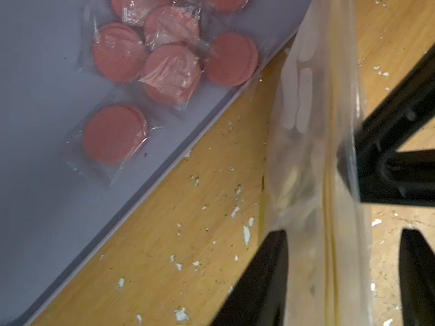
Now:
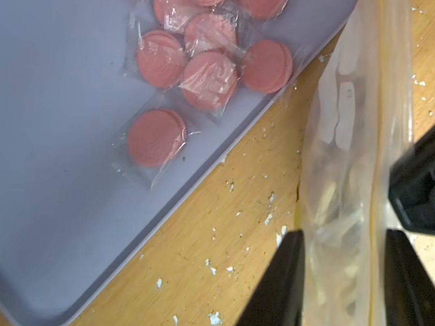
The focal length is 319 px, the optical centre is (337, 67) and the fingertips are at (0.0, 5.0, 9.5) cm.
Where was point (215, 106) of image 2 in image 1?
[178, 100]
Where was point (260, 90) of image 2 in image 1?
[224, 83]
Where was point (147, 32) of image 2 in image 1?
[103, 25]
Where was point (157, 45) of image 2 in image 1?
[115, 38]
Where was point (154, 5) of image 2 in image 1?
out of view
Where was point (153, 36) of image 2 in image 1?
[110, 29]
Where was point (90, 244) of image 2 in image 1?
[44, 248]
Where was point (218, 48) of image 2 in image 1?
[180, 41]
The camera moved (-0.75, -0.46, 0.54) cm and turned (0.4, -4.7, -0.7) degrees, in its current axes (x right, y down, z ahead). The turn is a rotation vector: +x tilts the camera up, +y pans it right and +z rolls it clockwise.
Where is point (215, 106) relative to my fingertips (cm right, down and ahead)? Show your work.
In image 1: (178, 100)
Lens distortion: small
With the camera's turn undone = (178, 100) rotated by (-0.4, 4.7, 0.7) degrees = (209, 99)
Disparity in y = 99 - 106 = -7 px, too small to triangulate
Estimated depth: about 26.7 cm
Right of the camera: about -10.3 cm
Down from the camera: about 3.1 cm
From the fingertips = (right, down, depth) - fingertips = (-10.3, 3.1, 26.7) - (0.0, 5.0, 9.5) = (-10.3, -1.9, 17.2) cm
Is that point where the fingertips would close? no
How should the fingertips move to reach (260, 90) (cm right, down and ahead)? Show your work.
In image 1: (224, 83)
Lens distortion: small
With the camera's turn undone = (224, 83) rotated by (-0.4, 4.7, 0.7) degrees = (252, 84)
Disparity in x = 252 - 260 = -8 px, too small to triangulate
Estimated depth: about 26.7 cm
Right of the camera = (x - centre x) * depth / focal length = (260 - 337) * 26.7 / 319 = -6.4 cm
Down from the camera = (y - centre y) * depth / focal length = (90 - 67) * 26.7 / 319 = 1.9 cm
From the fingertips = (right, down, depth) - fingertips = (-6.4, 1.9, 26.7) - (0.0, 5.0, 9.5) = (-6.4, -3.1, 17.2) cm
Is that point where the fingertips would close? no
